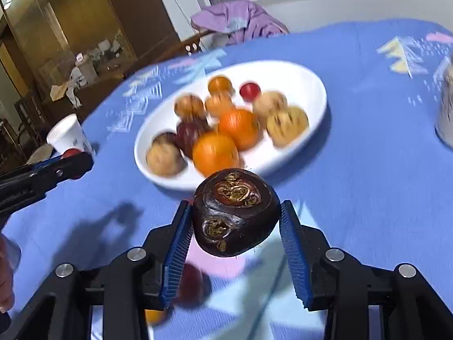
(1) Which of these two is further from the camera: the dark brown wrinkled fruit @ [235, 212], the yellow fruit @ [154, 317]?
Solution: The more distant is the yellow fruit.
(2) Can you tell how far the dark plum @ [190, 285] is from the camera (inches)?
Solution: Maybe 6.6 inches.
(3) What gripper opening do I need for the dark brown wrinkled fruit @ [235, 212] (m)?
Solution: Maybe 0.040 metres.
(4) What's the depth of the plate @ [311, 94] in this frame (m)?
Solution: About 0.303 metres from the camera.
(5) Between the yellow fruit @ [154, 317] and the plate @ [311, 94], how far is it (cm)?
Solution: ~29.6 centimetres
